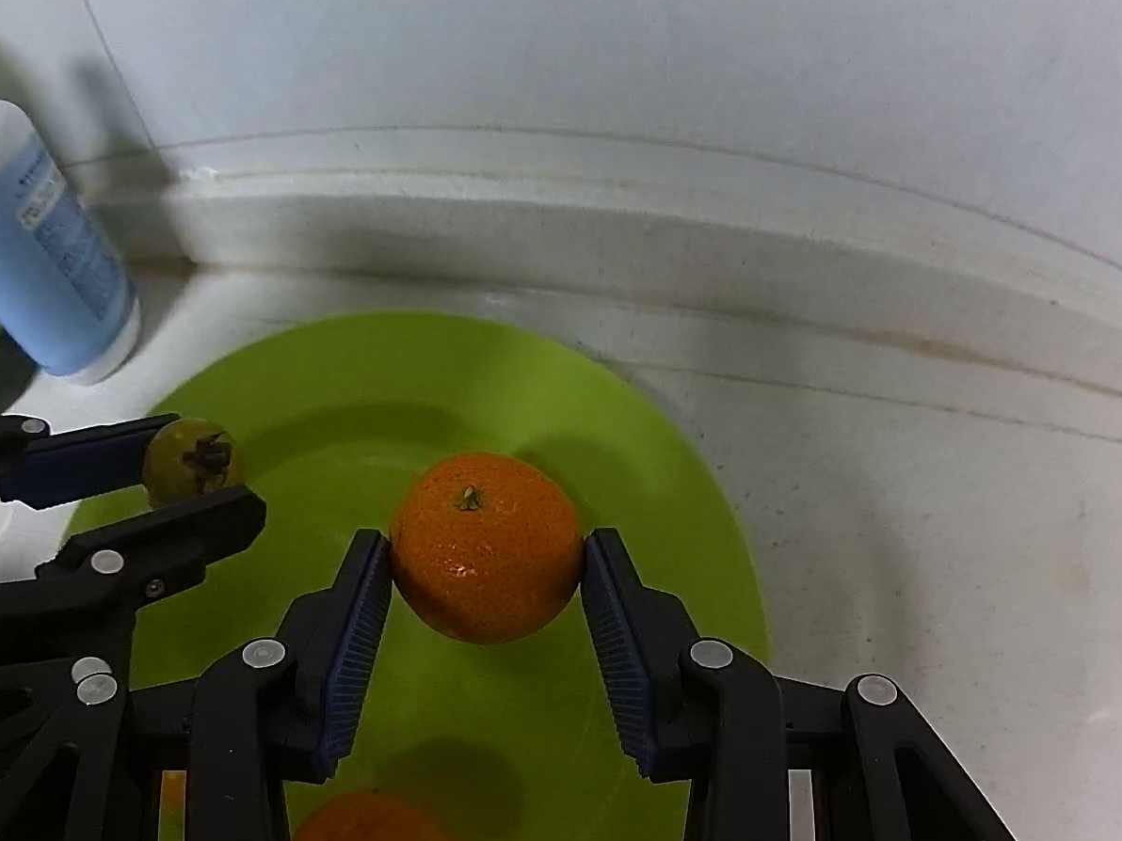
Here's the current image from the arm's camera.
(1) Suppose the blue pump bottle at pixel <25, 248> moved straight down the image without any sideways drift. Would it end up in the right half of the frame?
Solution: no
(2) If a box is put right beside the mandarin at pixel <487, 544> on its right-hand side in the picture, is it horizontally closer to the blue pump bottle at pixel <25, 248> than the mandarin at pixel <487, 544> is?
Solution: no
